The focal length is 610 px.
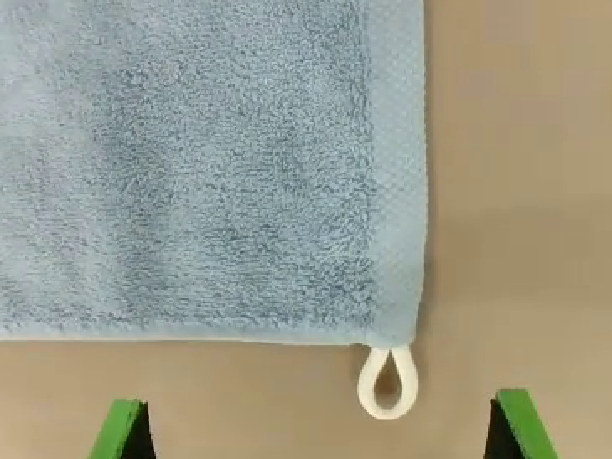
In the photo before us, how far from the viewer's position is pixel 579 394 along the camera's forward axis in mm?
210

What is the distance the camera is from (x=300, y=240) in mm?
201

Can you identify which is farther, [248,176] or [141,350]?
[141,350]

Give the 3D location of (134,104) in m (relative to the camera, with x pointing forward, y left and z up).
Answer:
(0.191, 0.056, 0.041)

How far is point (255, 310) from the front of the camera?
0.210 m

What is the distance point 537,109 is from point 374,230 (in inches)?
2.57

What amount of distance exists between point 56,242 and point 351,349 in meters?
0.114

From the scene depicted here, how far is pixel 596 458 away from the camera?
219 millimetres

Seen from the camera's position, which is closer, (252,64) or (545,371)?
(252,64)

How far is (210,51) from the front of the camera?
18.4 centimetres

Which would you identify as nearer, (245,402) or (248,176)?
(248,176)

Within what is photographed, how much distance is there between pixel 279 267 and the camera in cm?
20.5

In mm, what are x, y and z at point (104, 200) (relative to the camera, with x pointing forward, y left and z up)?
(200, 69, 10)

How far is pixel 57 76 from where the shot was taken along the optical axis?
0.190 meters

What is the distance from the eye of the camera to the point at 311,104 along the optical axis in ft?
0.614

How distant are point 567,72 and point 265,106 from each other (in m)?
0.096

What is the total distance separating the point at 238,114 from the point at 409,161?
5.6 centimetres
